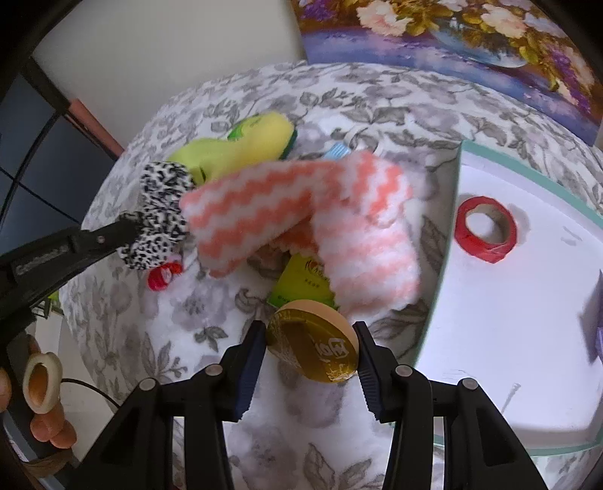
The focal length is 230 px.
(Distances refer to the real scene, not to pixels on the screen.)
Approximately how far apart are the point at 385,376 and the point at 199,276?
19.4 centimetres

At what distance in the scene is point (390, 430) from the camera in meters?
0.125

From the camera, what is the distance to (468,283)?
14.1 cm

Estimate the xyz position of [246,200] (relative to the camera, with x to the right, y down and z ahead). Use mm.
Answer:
(-31, -35, 117)

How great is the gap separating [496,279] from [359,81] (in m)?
0.318

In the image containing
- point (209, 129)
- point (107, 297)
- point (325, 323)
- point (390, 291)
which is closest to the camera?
point (325, 323)

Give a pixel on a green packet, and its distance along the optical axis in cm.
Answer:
(302, 283), 15.3 cm

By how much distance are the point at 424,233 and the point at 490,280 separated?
67 millimetres

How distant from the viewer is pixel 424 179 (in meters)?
0.181

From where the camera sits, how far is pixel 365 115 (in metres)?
0.224

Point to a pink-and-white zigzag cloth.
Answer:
(302,222)

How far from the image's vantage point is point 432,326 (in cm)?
14.1

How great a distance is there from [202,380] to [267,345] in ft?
0.166

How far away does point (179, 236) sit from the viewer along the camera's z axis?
0.533 feet

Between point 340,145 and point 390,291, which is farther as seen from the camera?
point 340,145

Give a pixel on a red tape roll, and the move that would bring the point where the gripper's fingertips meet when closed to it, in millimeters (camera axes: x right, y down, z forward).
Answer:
(485, 230), offset (147, -65, 18)

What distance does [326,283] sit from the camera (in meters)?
0.149

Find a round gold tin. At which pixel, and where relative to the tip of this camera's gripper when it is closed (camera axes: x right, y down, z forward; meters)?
[313,339], offset (0.002, -0.004, -0.032)

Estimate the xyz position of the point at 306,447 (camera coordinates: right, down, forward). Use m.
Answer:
(0.000, 0.137, 0.134)

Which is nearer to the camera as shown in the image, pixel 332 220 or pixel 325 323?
pixel 325 323

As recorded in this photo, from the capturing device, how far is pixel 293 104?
27.2cm
